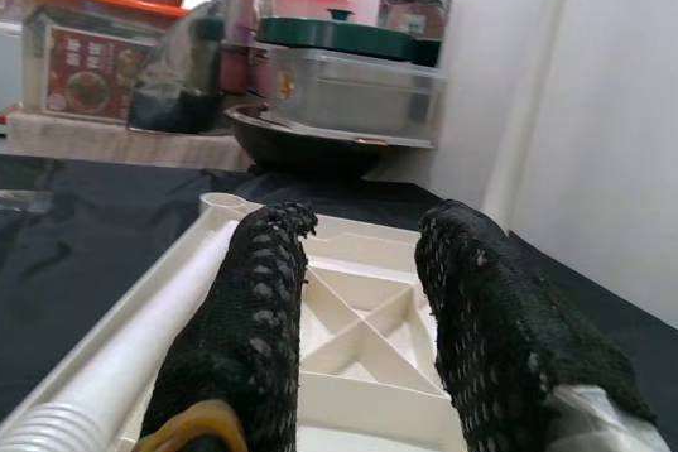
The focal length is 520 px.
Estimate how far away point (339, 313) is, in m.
0.388
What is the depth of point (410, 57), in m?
0.892
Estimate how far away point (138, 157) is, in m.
1.055
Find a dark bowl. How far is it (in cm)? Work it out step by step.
Location: (275, 147)
Opposite edges: (234, 127), (370, 170)
Apparent span = √((370 - 234)² + (170 - 127)²) = 143 px
Physical span ≈ 25.2 cm
Distance = focal length · physical span / apparent span = 520 · 25.2 / 143 = 91.6 cm
